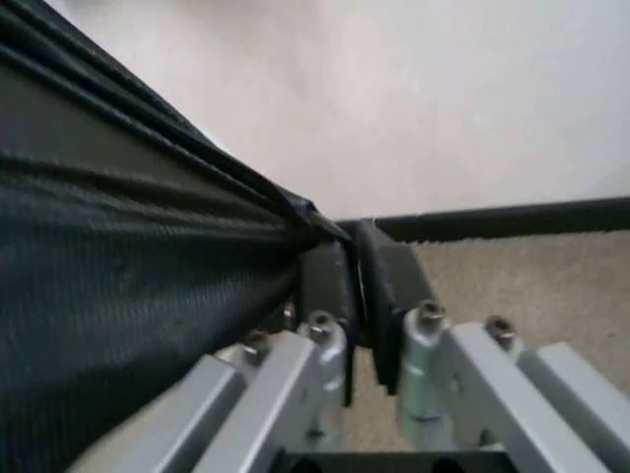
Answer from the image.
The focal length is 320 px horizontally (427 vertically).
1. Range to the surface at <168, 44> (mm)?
~418 millimetres
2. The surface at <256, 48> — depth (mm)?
~410 millimetres
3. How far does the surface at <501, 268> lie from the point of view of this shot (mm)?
~524 millimetres
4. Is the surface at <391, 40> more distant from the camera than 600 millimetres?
no
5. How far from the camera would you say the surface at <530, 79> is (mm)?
~396 millimetres
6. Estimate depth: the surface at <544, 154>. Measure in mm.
~456 millimetres
